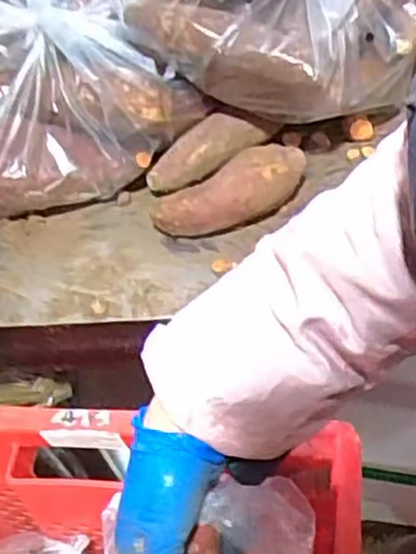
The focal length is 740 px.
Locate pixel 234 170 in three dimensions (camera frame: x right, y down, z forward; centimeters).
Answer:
(2.4, -8.6, 63.4)

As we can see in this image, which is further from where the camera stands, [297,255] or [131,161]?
[131,161]

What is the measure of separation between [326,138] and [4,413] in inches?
14.86

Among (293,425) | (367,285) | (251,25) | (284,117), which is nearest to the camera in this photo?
(367,285)

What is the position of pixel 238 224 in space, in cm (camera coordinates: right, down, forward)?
(2.7, -4.4, 64.8)

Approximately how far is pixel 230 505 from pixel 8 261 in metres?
0.347

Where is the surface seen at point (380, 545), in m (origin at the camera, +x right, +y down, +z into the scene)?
(0.312, 0.486, 1.263)

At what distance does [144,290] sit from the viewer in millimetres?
639

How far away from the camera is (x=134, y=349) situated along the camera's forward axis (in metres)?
0.652

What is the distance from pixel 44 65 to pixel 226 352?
353 millimetres

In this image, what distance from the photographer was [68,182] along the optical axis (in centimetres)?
66.2

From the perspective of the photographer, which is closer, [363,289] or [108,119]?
[363,289]

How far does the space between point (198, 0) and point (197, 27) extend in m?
0.023

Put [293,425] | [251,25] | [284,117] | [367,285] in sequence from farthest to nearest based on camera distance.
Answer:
[284,117] → [251,25] → [293,425] → [367,285]

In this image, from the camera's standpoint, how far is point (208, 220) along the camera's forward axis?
25.06 inches

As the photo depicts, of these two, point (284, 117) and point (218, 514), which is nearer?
point (218, 514)

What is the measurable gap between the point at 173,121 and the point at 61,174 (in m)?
0.104

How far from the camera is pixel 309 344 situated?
0.377 metres

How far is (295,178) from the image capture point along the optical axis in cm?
64.2

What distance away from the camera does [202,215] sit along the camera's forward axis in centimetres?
63.3

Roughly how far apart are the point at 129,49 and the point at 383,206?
1.151ft

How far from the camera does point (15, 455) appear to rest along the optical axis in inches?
21.82

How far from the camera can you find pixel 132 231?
680 millimetres
